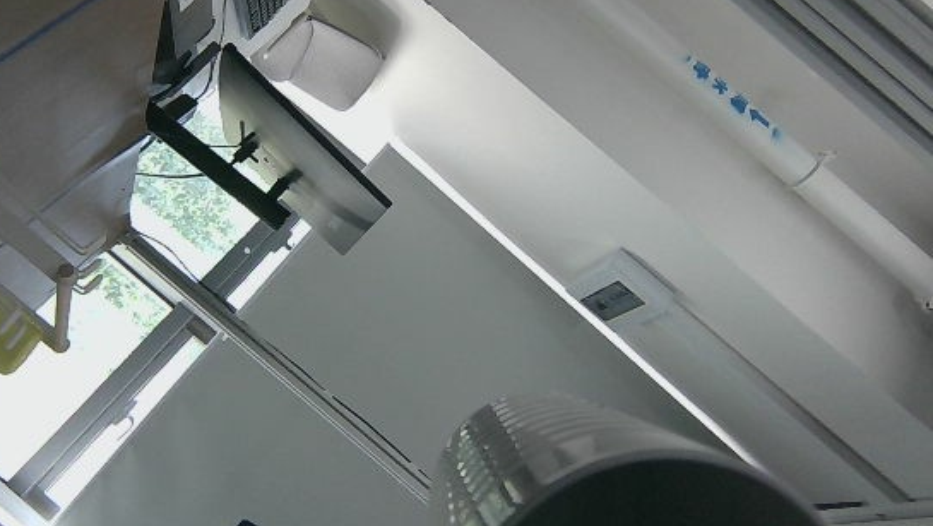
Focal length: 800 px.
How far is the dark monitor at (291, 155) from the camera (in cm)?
122.0
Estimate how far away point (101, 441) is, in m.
2.58
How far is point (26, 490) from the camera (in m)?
2.44
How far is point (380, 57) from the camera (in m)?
2.58
